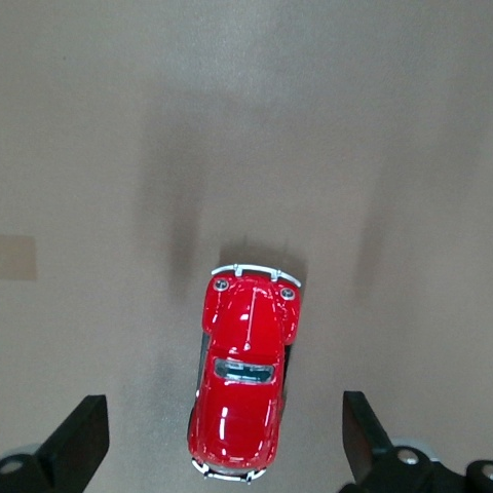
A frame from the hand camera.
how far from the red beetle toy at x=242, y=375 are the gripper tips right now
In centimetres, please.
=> 1.6 centimetres
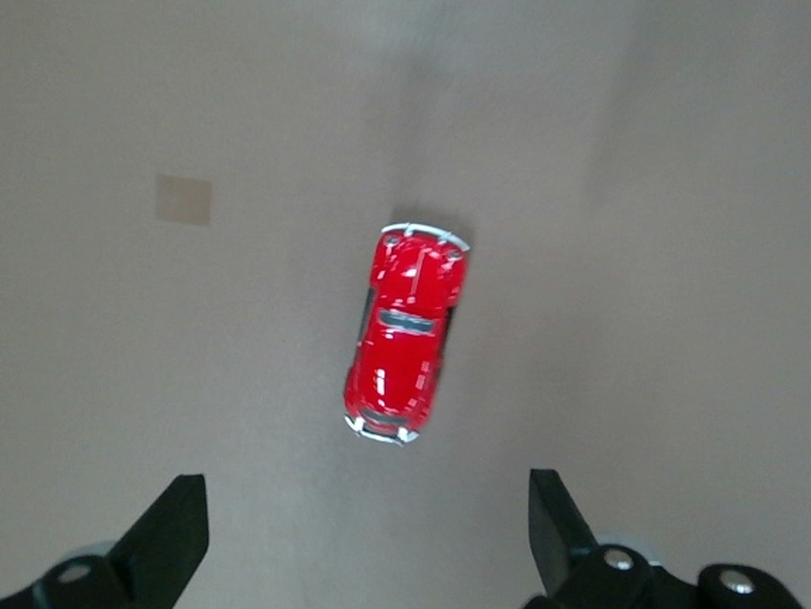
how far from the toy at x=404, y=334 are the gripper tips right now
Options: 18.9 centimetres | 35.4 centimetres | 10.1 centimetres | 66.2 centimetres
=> 10.1 centimetres
